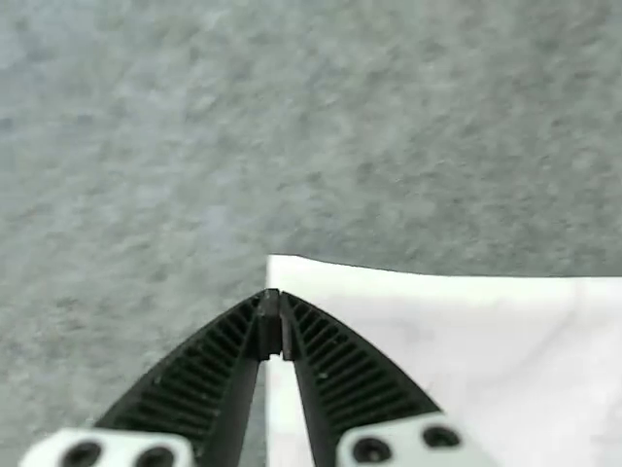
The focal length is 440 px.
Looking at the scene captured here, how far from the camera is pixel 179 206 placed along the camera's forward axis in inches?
5.58

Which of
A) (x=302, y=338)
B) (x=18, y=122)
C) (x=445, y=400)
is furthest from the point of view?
(x=445, y=400)

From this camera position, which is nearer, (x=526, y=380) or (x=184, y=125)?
(x=184, y=125)

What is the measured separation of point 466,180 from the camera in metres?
0.149

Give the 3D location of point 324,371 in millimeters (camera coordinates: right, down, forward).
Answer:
(5, 30, 94)

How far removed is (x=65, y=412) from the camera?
0.150 metres

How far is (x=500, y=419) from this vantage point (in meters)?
0.162

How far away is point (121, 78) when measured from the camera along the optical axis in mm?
134

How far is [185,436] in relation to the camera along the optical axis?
0.250ft

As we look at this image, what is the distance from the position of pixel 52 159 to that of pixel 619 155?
0.187 m

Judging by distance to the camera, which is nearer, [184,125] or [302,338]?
[302,338]

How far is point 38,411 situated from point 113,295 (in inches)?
1.89

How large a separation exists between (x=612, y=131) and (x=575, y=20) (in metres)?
0.039

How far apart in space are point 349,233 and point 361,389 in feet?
0.224

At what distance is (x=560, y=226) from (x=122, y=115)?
0.492 feet

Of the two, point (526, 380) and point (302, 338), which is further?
point (526, 380)

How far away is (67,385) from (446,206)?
0.141 meters

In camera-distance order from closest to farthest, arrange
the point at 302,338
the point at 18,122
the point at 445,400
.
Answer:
the point at 302,338, the point at 18,122, the point at 445,400

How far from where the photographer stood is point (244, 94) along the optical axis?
0.138 metres

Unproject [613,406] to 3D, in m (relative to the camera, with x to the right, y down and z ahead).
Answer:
(0.117, 0.066, 0.164)

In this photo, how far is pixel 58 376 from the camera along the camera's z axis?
0.484ft

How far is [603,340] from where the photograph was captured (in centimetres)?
16.1

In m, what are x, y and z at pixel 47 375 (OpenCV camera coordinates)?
(-0.084, 0.048, 0.147)
